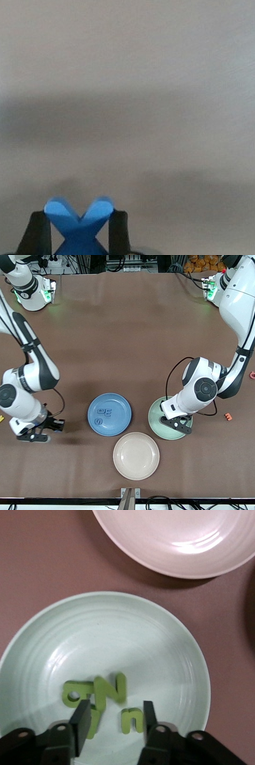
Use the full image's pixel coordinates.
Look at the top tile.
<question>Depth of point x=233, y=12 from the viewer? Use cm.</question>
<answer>20.5</answer>
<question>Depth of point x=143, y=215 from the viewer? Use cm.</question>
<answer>21.9</answer>
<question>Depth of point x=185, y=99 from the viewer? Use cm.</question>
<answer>21.2</answer>
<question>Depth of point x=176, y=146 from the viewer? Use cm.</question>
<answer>21.4</answer>
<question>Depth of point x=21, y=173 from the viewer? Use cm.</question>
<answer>22.3</answer>
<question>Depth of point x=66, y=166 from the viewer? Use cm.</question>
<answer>22.1</answer>
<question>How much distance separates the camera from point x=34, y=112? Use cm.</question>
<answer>21.9</answer>
